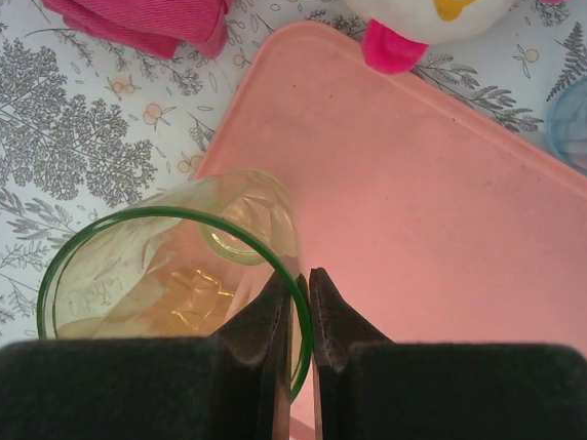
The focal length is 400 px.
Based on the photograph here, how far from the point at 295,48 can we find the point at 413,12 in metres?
0.09

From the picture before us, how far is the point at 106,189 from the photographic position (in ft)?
1.00

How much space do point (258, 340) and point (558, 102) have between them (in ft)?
0.85

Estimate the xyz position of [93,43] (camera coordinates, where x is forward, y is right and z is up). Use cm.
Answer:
(28.6, -14.0, 12.4)

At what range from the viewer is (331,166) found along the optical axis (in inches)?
10.96

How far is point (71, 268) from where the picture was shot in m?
0.13

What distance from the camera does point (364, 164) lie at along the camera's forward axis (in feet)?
0.90

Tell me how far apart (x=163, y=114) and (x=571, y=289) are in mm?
312

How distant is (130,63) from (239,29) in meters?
0.08

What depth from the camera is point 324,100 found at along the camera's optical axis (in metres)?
0.27

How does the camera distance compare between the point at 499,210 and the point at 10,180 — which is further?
the point at 10,180

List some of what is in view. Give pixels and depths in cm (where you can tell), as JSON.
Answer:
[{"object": "plush toy", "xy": [439, 9], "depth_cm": 20.1}, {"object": "tall green-rimmed glass", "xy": [172, 276]}]

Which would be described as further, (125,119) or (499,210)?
(125,119)

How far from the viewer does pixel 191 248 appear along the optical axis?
20.3 cm

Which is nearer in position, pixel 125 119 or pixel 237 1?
pixel 237 1

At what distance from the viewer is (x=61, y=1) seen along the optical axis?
0.22 metres

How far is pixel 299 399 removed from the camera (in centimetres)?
31.1

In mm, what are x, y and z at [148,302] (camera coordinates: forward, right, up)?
(171, -61, -34)
